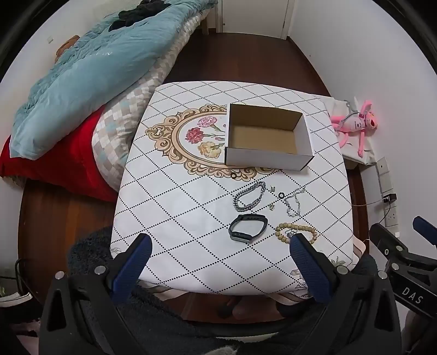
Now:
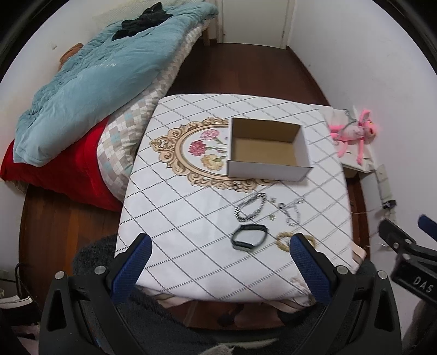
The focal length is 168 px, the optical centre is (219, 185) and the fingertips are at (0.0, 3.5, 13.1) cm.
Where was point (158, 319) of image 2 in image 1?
[154, 312]
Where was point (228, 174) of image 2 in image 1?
[226, 162]
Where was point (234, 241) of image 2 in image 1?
[232, 232]
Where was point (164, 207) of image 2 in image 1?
[160, 197]
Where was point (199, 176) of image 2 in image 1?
[196, 164]
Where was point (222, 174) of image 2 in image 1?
[220, 161]
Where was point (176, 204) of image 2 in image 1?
[172, 193]
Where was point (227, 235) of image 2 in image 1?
[224, 225]
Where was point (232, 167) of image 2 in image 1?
[230, 154]
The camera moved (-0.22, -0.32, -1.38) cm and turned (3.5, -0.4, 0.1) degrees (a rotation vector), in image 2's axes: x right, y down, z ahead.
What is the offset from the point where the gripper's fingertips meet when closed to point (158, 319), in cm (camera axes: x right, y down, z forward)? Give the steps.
Same point in image 1: (154, 312)
Lens distortion: too large to triangulate
Depth: about 22.9 cm
Right of the camera: about -11.8 cm
Down from the camera: about 25.6 cm
Offset = (right, down, depth) - fingertips = (-11.8, 25.6, 22.9) - (0.0, 3.5, 13.1) = (-11.8, 22.1, 9.8) cm
Would the fingertips close on that exact spot? no
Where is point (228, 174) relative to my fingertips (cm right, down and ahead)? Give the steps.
Same point in image 1: (226, 162)
Lens distortion: small
With the camera's turn undone = (226, 162) rotated by (-3.5, 0.4, -0.1) degrees = (227, 172)
Disparity in y = 172 - 174 = -2 px, too small to triangulate
Depth: about 36.9 cm
Right of the camera = (x - centre x) * depth / focal length = (228 - 219) * 36.9 / 168 = 2.0 cm
Down from the camera = (y - centre y) * depth / focal length = (174 - 185) * 36.9 / 168 = -2.4 cm
Offset = (right, down, depth) - fingertips = (2.0, -2.4, 36.9) - (0.0, 3.5, 13.1) = (2.0, -5.9, 23.8) cm
Would the fingertips close on that exact spot? no
